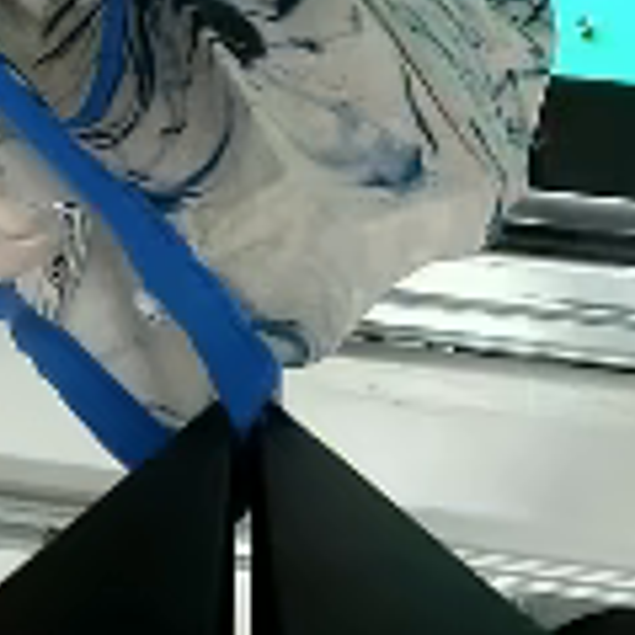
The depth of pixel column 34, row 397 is 481 mm.
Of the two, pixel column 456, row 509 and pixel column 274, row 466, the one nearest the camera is pixel column 274, row 466.
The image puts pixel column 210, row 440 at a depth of 144 mm.
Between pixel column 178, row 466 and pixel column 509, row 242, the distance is 322 mm.
